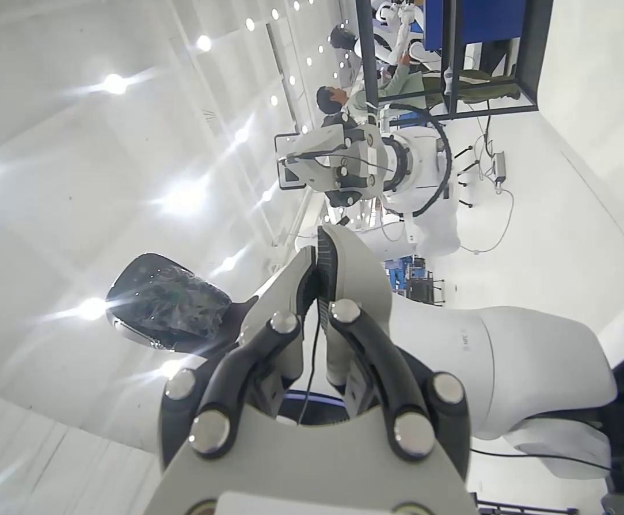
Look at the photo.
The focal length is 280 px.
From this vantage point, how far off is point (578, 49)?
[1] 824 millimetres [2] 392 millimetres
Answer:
[2]
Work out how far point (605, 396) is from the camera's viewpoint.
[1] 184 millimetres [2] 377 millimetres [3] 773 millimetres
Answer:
[2]
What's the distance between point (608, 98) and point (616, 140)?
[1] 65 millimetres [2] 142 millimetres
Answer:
[1]
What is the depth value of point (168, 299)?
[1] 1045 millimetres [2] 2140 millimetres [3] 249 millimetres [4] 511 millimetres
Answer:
[4]
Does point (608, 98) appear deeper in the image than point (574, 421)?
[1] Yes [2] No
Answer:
[2]
